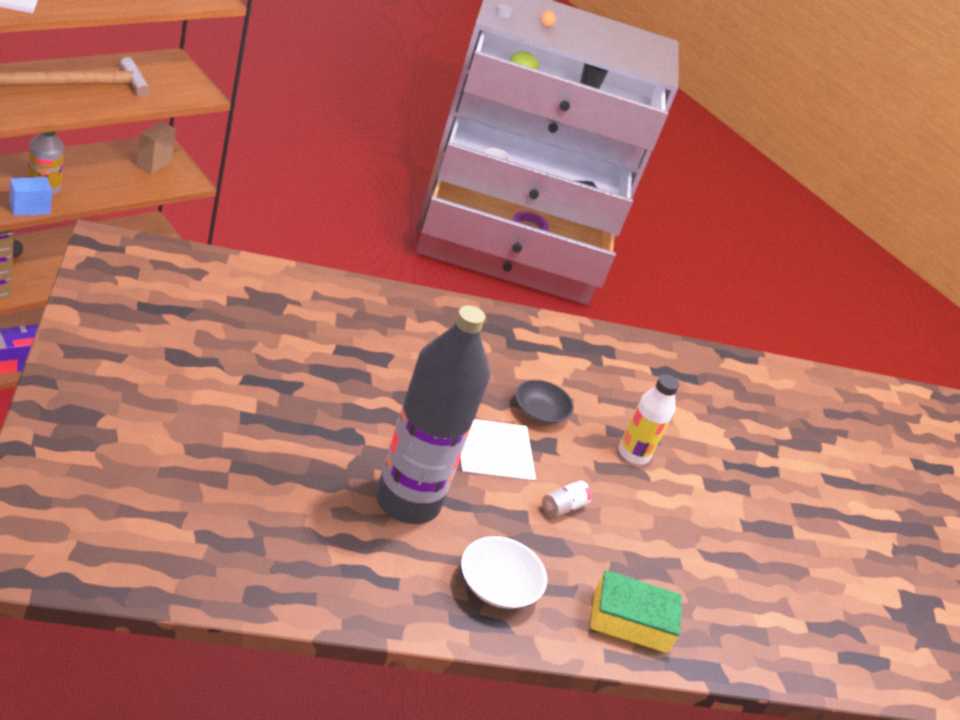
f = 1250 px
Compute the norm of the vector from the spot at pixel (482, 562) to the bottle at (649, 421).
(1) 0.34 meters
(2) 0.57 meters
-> 1
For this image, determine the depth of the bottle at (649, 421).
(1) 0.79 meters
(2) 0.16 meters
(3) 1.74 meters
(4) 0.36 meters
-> 3
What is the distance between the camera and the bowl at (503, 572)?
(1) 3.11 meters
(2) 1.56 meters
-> 2
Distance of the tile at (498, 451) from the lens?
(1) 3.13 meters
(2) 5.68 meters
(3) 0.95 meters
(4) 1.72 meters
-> 4
